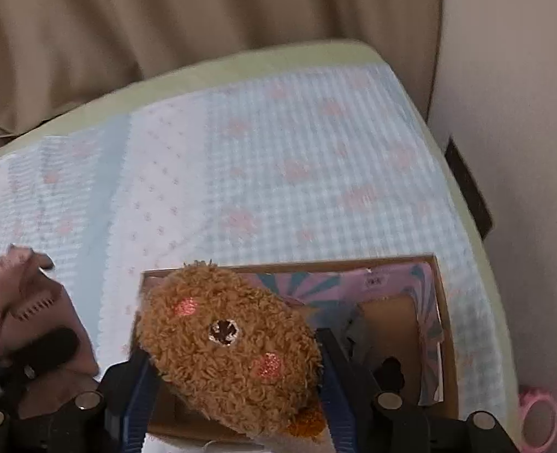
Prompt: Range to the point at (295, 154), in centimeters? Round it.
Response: Approx. 52 cm

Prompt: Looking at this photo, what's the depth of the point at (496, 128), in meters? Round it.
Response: Approx. 0.52 m

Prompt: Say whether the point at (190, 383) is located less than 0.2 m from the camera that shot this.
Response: Yes

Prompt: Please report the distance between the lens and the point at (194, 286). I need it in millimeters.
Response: Approx. 104 mm

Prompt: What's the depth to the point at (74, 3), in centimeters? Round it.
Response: Approx. 55 cm

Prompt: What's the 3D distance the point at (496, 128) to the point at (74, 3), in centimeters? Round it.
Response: Approx. 94 cm

